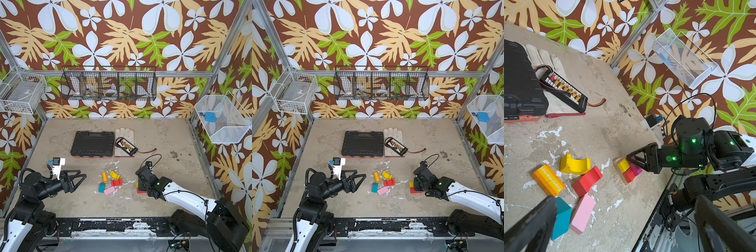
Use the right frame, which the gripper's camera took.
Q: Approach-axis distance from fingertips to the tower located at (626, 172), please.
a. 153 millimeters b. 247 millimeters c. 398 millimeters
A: b
